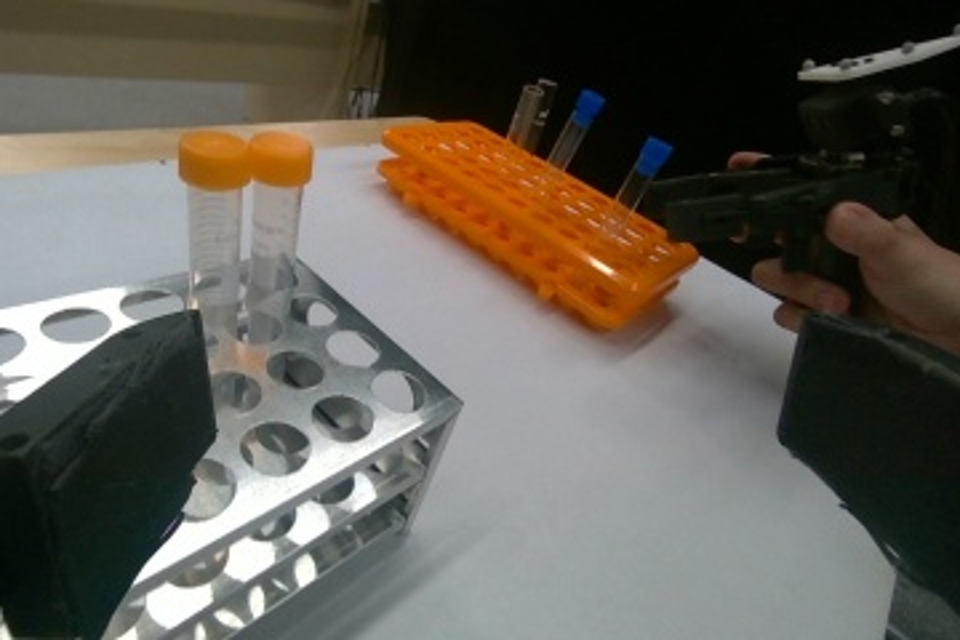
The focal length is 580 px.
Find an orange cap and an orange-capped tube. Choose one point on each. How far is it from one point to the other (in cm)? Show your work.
Orange cap: pixel (212, 150), depth ≈ 17.0 cm
Orange-capped tube: pixel (278, 148), depth ≈ 18.6 cm
Difference across the image ≈ 1.6 cm
Depth difference = 18.6 - 17.0 = 1.6 cm
Distance = √(difference across the image² + depth difference²) = √(1.6² + 1.6²) = 2.3 cm
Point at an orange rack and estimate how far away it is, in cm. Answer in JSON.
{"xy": [598, 260], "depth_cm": 37.9}
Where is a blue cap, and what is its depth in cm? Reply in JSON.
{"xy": [657, 153], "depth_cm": 34.8}
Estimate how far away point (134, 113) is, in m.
1.511
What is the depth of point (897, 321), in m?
0.339
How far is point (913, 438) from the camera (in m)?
0.071
